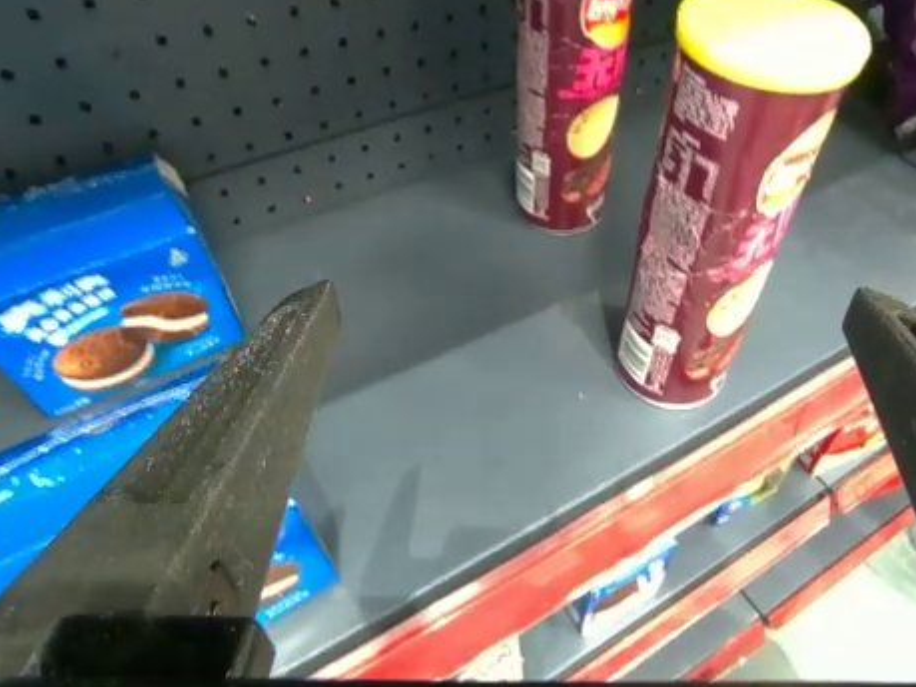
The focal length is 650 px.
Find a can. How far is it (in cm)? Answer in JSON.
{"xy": [573, 6], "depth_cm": 34.7}
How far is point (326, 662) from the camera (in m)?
0.286
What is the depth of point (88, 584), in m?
0.067
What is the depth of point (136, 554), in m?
0.071
